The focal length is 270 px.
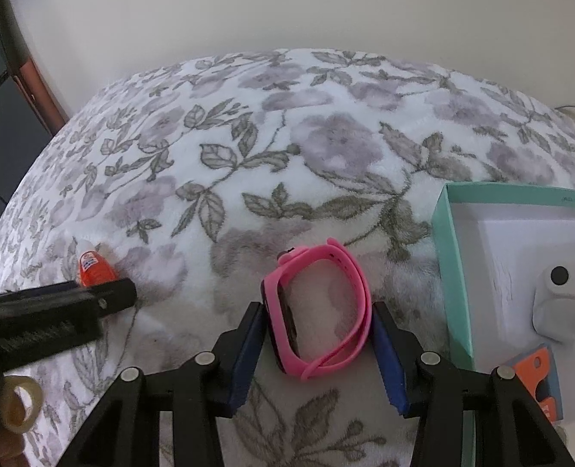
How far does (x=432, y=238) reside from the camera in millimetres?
130

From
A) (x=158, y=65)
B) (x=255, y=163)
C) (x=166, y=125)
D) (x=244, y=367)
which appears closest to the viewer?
(x=244, y=367)

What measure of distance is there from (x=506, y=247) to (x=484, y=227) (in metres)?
0.018

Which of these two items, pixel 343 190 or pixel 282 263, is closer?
pixel 282 263

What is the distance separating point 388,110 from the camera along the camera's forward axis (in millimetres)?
194

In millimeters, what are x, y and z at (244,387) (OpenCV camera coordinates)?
(-16, 52, 78)

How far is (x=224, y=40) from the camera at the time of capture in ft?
1.154

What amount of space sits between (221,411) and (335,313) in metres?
0.075

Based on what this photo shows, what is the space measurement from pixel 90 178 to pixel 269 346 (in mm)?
289

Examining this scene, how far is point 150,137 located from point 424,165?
27.0cm

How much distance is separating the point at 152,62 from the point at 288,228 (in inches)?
22.04

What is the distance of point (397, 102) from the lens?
19.9cm

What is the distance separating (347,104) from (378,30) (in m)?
0.170

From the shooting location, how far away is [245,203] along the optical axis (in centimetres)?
17.0

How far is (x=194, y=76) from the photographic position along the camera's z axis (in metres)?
0.326

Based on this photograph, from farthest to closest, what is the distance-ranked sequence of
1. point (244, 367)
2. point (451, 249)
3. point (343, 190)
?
point (343, 190) → point (451, 249) → point (244, 367)

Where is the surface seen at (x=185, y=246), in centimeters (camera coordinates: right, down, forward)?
(-6.6, 0.8, 16.2)

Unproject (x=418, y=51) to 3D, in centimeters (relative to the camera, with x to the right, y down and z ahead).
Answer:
(16.0, -23.9, 25.0)

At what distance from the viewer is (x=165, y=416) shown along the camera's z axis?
0.109m

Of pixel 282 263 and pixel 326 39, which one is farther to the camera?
pixel 326 39

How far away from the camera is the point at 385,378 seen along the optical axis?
0.081 m

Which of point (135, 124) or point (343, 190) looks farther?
point (135, 124)

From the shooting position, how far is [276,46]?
332 millimetres
